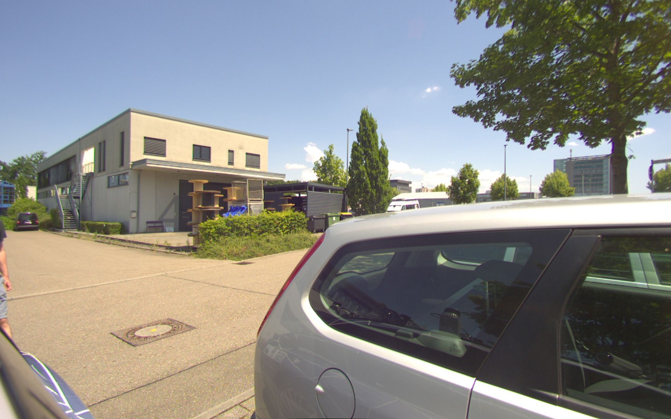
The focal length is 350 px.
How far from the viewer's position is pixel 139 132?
26.4m

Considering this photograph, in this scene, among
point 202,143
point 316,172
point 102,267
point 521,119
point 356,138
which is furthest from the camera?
point 316,172

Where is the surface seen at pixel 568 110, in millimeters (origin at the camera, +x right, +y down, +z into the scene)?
(5487, -2183, 8028)

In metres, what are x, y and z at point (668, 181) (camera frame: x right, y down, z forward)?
(1.15, -0.09, 1.18)

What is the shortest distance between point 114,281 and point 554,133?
12.2 m

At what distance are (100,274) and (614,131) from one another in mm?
12489

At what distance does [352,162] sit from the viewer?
27765 mm

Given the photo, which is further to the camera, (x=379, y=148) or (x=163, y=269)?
(x=379, y=148)

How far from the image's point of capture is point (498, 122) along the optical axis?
10.3m

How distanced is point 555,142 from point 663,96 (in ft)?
12.6

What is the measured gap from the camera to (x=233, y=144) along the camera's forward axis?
3223cm

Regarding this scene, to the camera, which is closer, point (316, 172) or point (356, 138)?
point (356, 138)

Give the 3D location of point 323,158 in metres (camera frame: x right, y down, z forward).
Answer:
(-0.72, -4.87, 35.05)

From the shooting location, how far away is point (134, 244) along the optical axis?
60.1ft

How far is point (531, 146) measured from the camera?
34.7 ft

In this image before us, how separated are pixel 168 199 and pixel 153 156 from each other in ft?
11.2

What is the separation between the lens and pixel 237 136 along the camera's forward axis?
3259 centimetres

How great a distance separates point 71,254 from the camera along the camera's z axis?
1422 centimetres

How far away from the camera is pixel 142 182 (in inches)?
1046

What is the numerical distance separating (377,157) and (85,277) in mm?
21127

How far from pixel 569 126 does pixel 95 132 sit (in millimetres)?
37114

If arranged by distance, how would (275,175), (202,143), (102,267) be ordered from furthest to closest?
1. (275,175)
2. (202,143)
3. (102,267)

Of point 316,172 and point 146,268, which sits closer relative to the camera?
point 146,268
